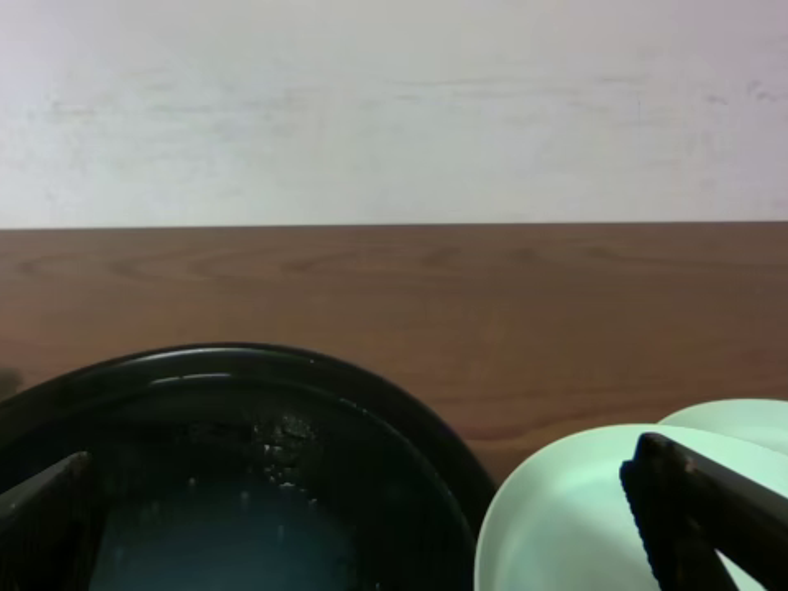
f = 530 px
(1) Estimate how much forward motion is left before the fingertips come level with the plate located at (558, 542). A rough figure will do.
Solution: approx. 10 cm
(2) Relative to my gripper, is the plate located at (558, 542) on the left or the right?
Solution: right
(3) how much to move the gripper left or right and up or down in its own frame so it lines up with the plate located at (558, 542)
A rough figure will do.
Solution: right 9 cm, down 13 cm
